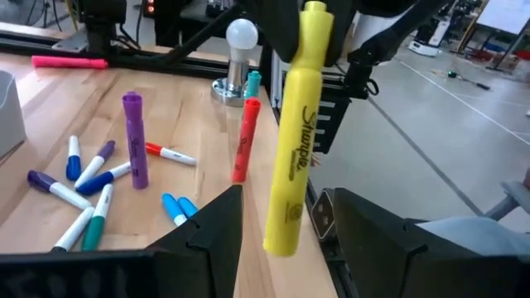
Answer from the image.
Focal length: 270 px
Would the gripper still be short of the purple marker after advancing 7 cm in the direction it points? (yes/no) yes
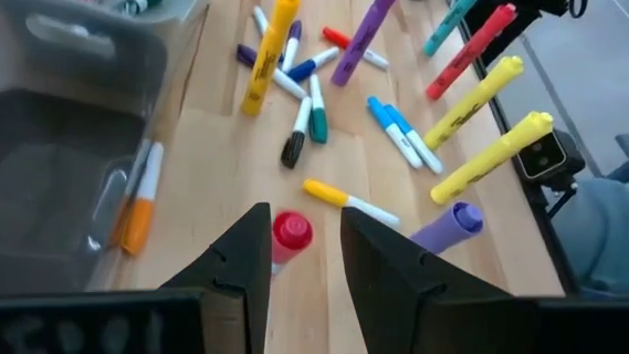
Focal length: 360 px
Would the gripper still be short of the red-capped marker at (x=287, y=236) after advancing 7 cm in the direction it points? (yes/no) no
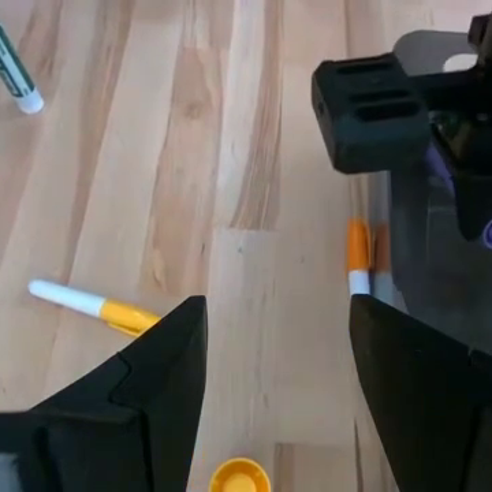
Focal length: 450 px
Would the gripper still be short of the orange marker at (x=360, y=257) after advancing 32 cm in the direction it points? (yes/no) no
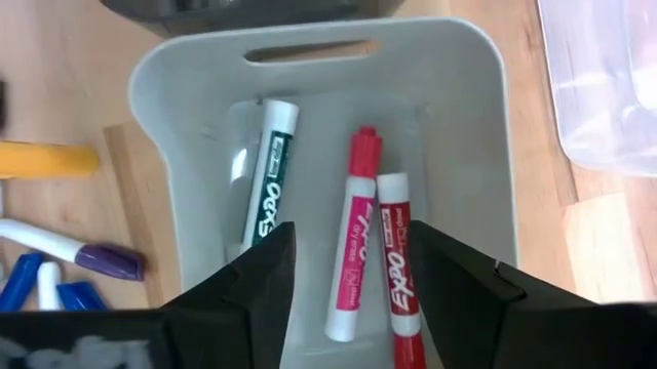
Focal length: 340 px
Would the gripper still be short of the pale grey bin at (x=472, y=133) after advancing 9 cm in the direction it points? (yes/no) no
